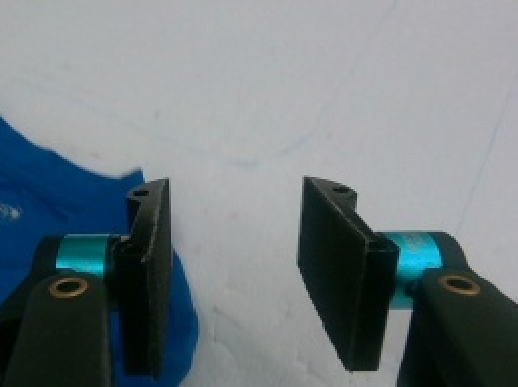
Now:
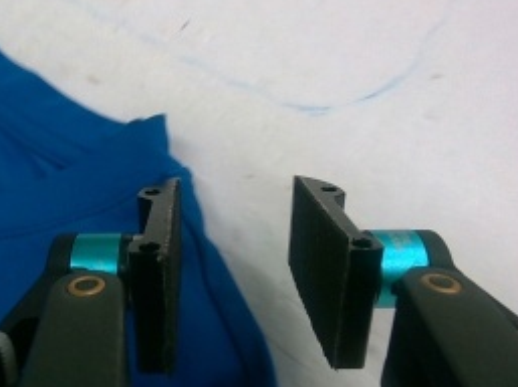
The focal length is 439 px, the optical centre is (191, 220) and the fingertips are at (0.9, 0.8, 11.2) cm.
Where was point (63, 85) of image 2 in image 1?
[73, 159]
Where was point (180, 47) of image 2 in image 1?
[154, 129]
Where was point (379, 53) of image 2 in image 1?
[291, 124]
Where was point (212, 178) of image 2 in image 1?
[180, 215]
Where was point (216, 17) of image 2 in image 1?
[179, 107]
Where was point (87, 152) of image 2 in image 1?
[93, 200]
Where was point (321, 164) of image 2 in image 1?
[256, 201]
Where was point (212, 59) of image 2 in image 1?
[177, 135]
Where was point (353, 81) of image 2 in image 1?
[274, 144]
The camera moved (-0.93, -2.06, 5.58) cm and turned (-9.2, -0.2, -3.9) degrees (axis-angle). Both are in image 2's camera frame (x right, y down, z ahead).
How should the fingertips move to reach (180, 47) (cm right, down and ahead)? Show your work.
Same point in image 1: (154, 129)
Lens distortion: small
Without the rotation = (154, 129) rotated by (9.2, 0.2, 3.9) degrees = (163, 50)
Shift in x = 163 - 180 = -17 px
Pixels from centre = 163 - 191 = -28 px
Depth = (focal length * move right - pixels from centre * move ahead) / shift = (439 * (-0.93) - (-28) * 5.58) / (-17) = (-408.27 - (-156.24)) / (-17) = -252.03 / (-17) = 14.8 cm
Right of the camera = (x - centre x) * depth / focal length = (180 - 191) * 14.8 / 439 = -0.4 cm
Down from the camera = (y - centre y) * depth / focal length = (47 - 220) * 14.8 / 439 = -5.8 cm
Offset = (right, down, depth) - fingertips = (-0.4, -5.8, 14.8) - (0.9, 0.8, 11.2) = (-1.3, -6.6, 3.6) cm
Is that point where the fingertips would close? no
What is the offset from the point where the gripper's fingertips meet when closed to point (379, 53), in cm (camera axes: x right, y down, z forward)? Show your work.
Same point in image 1: (291, 124)
Lens distortion: small
Without the rotation = (291, 124) rotated by (9.2, 0.2, 3.9) degrees = (307, 54)
Shift in x = 307 - 379 = -72 px
Pixels from centre = 307 - 191 = 116 px
Depth = (focal length * move right - pixels from centre * move ahead) / shift = (439 * (-0.93) - 116 * 5.58) / (-72) = (-408.27 - 647.28) / (-72) = -1055.55 / (-72) = 14.7 cm
Right of the camera ≈ 6.4 cm
Down from the camera ≈ -5.7 cm
Offset = (right, down, depth) - fingertips = (6.4, -5.7, 14.7) - (0.9, 0.8, 11.2) = (5.5, -6.5, 3.5) cm
Is that point where the fingertips would close? no
